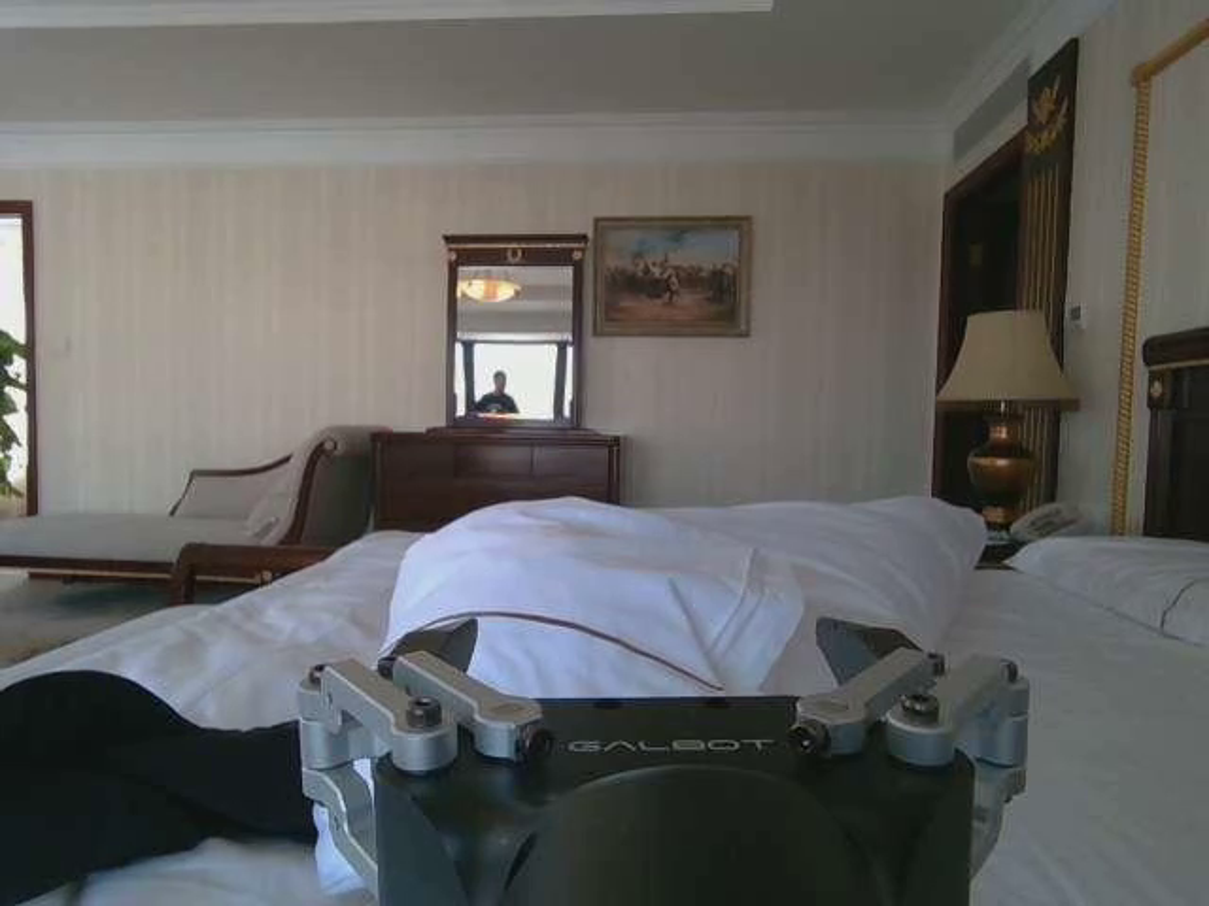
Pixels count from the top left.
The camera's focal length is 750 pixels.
* **camera depth of the dark dresser:** 11 feet
* **the framed painting at pixel 669,272 distance from the dark dresser at pixel 442,472:** 5 feet
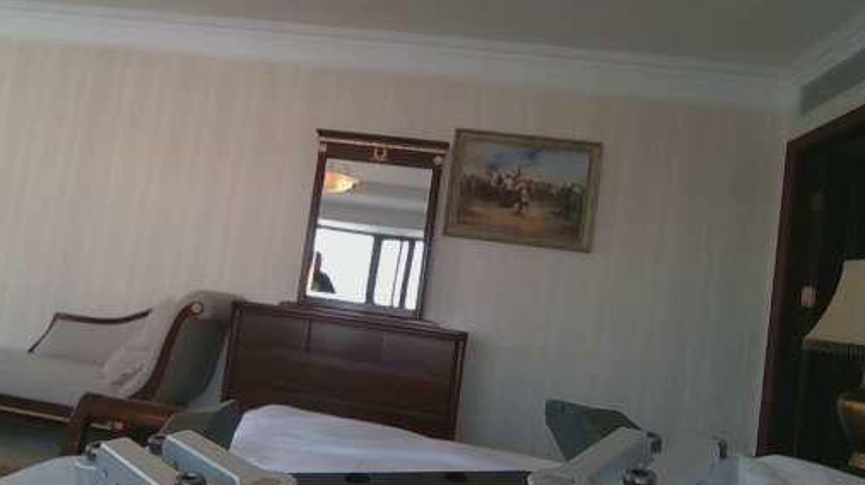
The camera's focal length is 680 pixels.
* **camera depth of the chaise at pixel 154,354:** 10 feet
* **the chaise at pixel 154,354 distance from the framed painting at pixel 522,190:** 7 feet
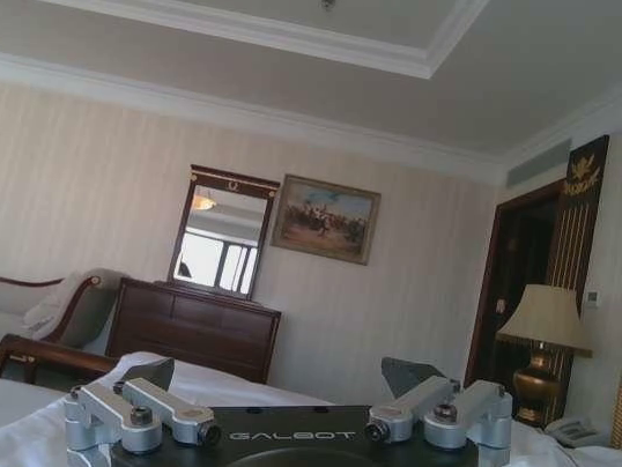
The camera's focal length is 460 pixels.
* **camera depth of the framed painting at pixel 325,219:** 12 feet
* **the dark dresser at pixel 220,332 distance from the framed painting at pixel 325,219:** 4 feet
